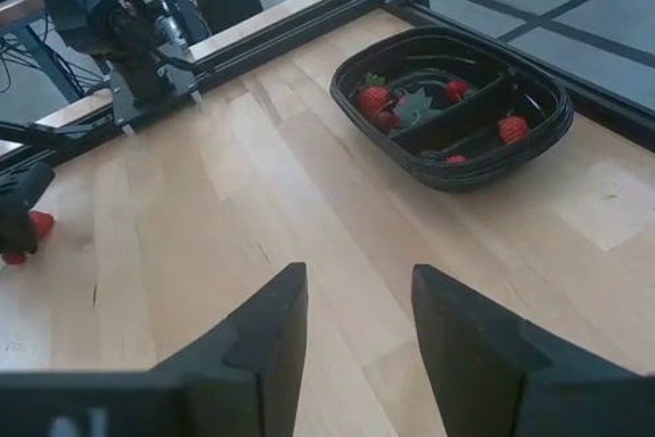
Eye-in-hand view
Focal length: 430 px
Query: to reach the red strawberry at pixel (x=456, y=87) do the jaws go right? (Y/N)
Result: Y
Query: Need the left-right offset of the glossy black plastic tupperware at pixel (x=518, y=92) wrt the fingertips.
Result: right 16.6 cm
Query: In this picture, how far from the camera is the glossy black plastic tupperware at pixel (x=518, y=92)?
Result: 39.7 cm
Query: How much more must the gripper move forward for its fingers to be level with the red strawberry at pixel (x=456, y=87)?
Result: 36.3 cm
